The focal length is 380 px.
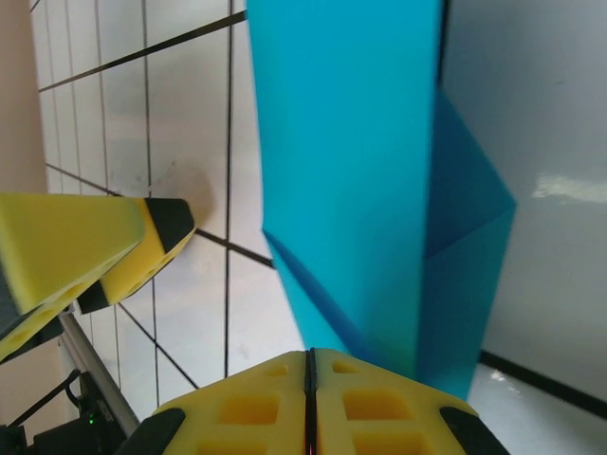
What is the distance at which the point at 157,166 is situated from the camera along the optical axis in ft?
0.778

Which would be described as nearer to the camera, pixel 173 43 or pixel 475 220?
pixel 475 220

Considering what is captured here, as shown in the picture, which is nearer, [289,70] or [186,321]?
[289,70]

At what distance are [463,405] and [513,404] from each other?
0.039 m

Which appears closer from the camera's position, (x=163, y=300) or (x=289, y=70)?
(x=289, y=70)

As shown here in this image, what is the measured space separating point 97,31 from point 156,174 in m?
0.156

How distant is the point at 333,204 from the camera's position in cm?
11.9

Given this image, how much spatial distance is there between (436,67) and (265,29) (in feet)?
0.227

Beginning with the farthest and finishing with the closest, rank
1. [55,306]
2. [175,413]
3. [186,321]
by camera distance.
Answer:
[186,321] → [55,306] → [175,413]

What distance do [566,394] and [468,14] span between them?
90 mm

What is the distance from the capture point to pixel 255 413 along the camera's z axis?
0.071 m

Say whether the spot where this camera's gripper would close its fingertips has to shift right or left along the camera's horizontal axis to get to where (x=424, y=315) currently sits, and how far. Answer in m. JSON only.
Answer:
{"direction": "right", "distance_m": 0.031}

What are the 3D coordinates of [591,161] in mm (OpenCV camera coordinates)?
(58, -14, 74)

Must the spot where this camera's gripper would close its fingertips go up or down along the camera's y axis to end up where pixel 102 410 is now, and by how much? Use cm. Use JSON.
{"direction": "down", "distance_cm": 16.4}

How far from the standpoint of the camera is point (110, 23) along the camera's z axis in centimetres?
27.3

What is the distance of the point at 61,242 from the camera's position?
0.109 m

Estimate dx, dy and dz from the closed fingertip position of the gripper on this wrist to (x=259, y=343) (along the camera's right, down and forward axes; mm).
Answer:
(-22, 17, 80)

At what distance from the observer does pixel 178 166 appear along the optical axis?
0.214 meters

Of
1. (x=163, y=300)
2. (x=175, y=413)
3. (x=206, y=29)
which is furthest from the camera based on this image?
(x=163, y=300)

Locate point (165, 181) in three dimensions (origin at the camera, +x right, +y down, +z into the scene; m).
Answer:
(-0.085, -0.031, 0.231)

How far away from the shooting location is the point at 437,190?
9.8cm

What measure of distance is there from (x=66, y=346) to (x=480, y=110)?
680 mm

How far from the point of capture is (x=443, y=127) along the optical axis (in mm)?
95

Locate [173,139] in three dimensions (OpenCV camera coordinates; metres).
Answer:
(-0.075, -0.053, 0.216)

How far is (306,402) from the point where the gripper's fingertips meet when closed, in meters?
0.025

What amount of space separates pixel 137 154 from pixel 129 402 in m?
0.242

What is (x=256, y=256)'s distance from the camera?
0.545ft
